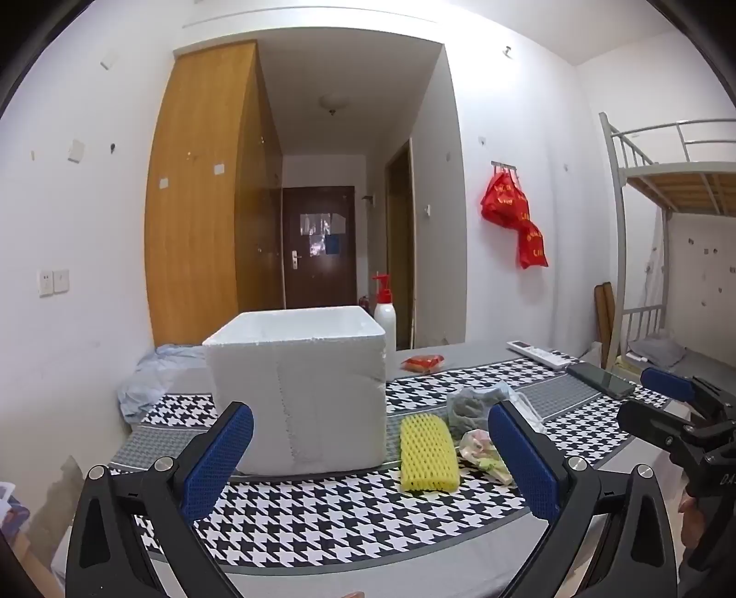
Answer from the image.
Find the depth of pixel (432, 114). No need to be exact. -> 162 centimeters
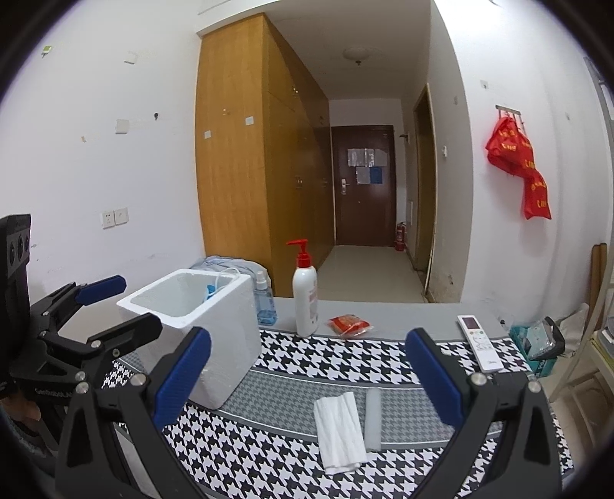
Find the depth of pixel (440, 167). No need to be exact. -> 159 centimeters
